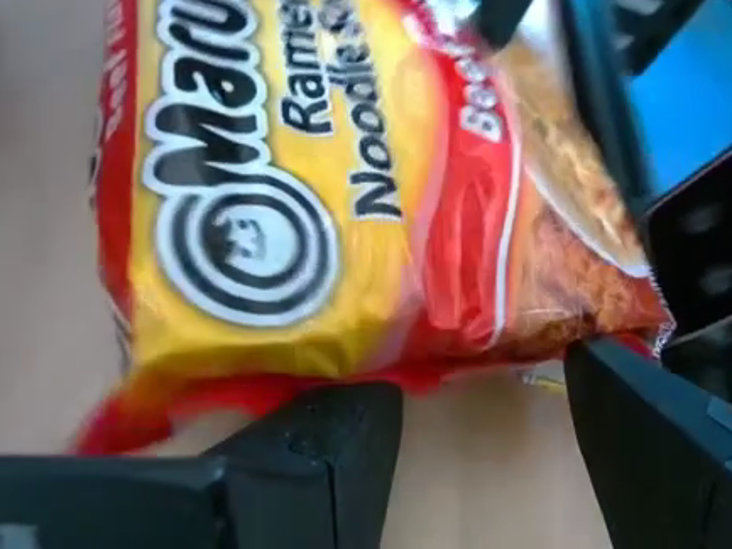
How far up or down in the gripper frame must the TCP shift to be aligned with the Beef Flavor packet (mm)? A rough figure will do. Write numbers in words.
Up: thirty millimetres
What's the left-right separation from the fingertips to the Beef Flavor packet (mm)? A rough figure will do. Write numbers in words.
Left: twenty millimetres
